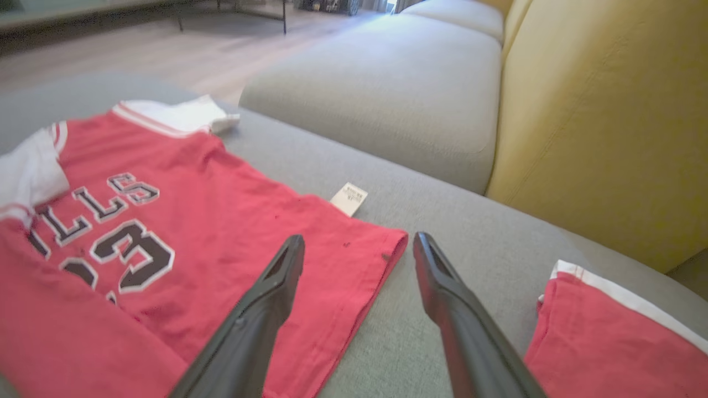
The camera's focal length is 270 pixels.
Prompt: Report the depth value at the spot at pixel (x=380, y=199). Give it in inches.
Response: 11.8 inches.

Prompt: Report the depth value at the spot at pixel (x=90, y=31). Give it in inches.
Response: 65.0 inches.

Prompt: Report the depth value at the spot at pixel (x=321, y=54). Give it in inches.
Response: 26.4 inches.

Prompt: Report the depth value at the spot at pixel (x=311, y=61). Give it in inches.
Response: 24.9 inches.

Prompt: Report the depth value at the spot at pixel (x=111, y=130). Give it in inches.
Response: 12.4 inches.

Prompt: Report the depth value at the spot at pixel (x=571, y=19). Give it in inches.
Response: 16.5 inches.

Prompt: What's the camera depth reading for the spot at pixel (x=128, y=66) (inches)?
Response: 52.9 inches.

